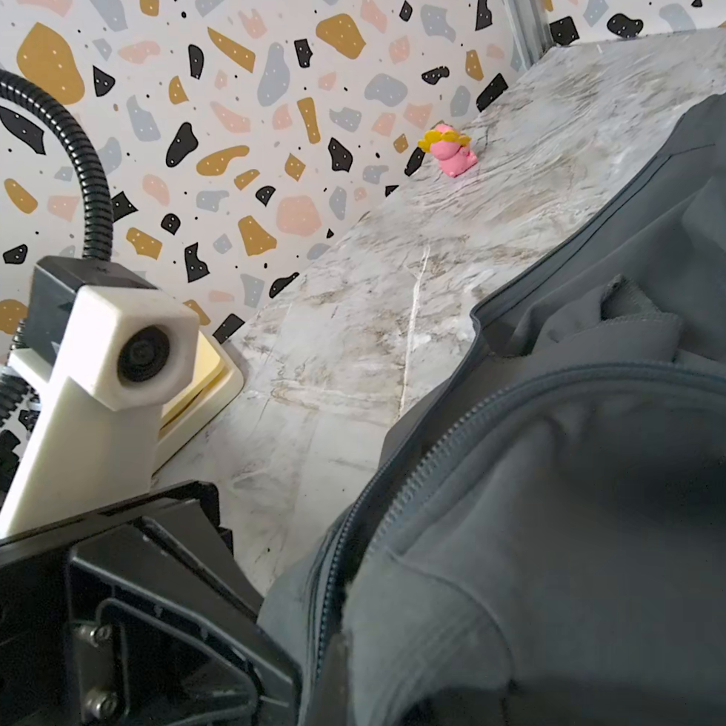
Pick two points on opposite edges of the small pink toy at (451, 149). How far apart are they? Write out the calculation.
Physical span ≈ 5.9 cm
Opposite edges: (431, 129), (469, 168)
Span in the image = √((469 - 431)² + (168 - 129)²) = 54 px
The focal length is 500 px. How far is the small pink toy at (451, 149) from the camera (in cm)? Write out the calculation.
Depth = focal length × physical span / span in the image = 500 × 5.9 / 54 = 54.6 cm
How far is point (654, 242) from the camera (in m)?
0.303
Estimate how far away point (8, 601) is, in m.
0.135
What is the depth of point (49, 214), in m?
0.549
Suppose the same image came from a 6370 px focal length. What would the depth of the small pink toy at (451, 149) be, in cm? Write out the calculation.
Depth = focal length × physical span / span in the image = 6370 × 5.9 / 54 = 696.0 cm
